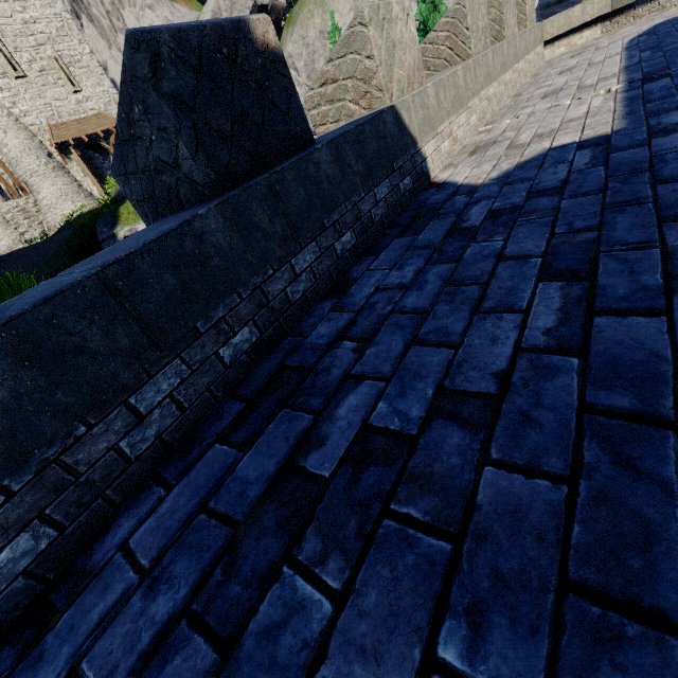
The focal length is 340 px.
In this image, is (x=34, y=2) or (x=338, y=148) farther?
(x=34, y=2)

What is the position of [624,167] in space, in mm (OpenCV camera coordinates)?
(2369, -1419, 2812)

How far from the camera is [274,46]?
2.80 metres

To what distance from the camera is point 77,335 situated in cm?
163

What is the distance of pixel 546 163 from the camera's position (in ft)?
11.8

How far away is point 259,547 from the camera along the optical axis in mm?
1371

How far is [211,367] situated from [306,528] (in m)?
1.24

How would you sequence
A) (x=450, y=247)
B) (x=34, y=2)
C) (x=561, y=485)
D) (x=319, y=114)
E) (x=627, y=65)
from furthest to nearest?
(x=34, y=2)
(x=627, y=65)
(x=319, y=114)
(x=450, y=247)
(x=561, y=485)

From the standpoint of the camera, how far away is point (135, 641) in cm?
123

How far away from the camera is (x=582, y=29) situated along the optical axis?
10.8 metres

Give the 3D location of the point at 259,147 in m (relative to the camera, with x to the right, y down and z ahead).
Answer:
(-0.64, -1.54, 2.73)

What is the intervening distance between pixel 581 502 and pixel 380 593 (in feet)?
2.28

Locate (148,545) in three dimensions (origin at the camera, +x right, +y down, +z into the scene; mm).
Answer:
(-876, 949, 1562)

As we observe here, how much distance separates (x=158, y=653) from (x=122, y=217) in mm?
20783

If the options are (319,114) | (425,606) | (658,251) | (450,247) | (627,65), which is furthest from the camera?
(627,65)

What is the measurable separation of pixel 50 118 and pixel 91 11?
34.7 metres

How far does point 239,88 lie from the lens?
256 centimetres

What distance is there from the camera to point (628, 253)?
1.92m

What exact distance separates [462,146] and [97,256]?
18.3 feet

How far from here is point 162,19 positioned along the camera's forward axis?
153ft

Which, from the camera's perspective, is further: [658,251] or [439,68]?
[439,68]

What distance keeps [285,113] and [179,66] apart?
3.08 feet

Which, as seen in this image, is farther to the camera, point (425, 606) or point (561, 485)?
point (561, 485)
